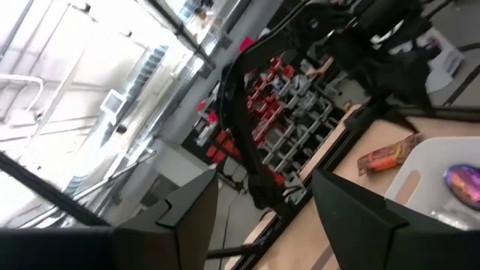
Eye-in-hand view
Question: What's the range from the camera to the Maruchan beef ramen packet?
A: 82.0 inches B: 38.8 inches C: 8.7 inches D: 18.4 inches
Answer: D

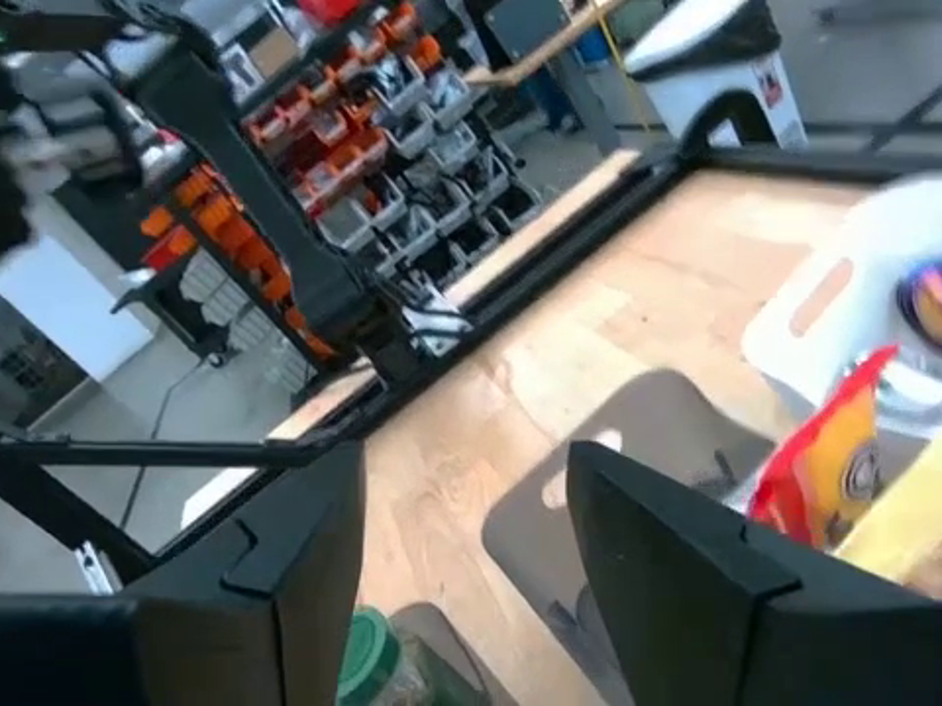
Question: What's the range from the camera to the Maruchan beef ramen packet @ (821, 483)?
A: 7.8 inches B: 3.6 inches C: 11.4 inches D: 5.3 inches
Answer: A

